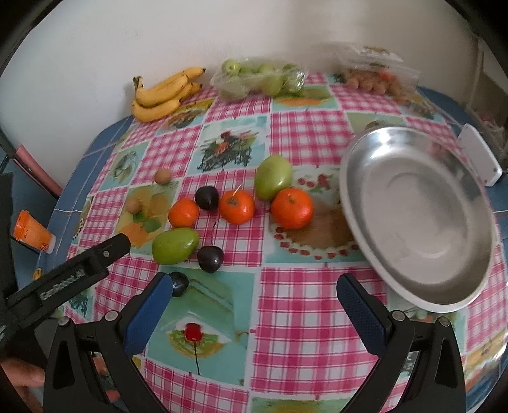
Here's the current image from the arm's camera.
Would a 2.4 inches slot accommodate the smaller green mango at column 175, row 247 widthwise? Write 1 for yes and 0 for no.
1

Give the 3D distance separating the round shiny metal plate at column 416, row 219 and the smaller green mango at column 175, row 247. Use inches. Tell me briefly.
Somewhere around 10.4 inches.

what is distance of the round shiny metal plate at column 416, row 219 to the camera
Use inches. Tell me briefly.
It's 6.4 inches away.

